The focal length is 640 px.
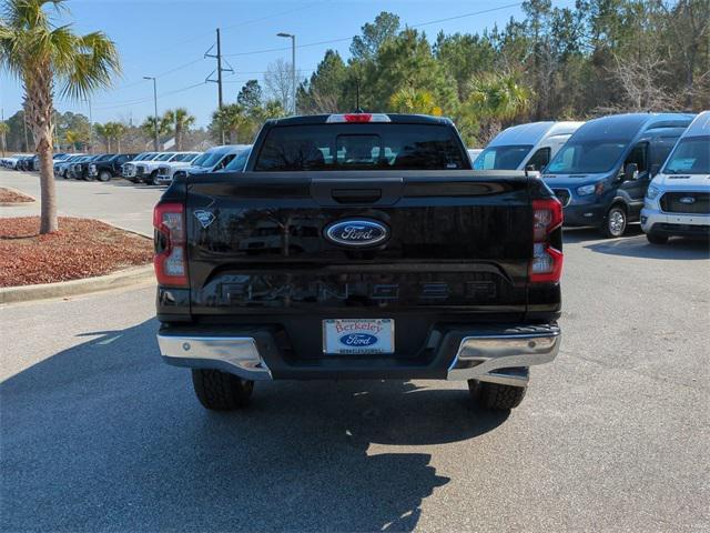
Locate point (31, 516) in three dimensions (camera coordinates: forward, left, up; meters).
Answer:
(3.12, 1.58, -1.22)

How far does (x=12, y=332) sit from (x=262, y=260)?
4.38 m

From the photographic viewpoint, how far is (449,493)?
3295 millimetres

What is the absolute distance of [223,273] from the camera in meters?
3.37

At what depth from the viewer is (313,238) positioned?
3.29 metres

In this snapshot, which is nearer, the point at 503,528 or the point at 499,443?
the point at 503,528

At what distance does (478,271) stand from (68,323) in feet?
16.8

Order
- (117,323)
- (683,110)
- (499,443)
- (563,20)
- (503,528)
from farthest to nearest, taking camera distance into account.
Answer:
(563,20) > (683,110) > (117,323) > (499,443) > (503,528)

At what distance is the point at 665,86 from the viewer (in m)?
36.5

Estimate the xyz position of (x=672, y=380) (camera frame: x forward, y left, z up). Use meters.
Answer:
(4.94, -2.45, -0.88)

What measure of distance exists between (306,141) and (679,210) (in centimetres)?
912

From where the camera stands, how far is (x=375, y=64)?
4897 centimetres

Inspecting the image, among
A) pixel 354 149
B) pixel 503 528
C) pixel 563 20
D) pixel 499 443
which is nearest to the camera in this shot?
pixel 503 528

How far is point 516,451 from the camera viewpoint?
3.75m

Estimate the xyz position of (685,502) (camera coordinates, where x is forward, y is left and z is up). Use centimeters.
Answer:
(317, -163, -117)

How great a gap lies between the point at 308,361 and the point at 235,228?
0.80m

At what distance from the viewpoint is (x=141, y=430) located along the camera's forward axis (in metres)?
4.08

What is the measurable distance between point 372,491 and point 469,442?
32.9 inches

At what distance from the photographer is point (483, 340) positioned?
3256 mm

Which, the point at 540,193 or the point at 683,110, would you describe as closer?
the point at 540,193

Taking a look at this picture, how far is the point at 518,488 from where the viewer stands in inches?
131

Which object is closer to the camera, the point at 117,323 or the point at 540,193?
the point at 540,193

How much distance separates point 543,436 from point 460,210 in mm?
1608
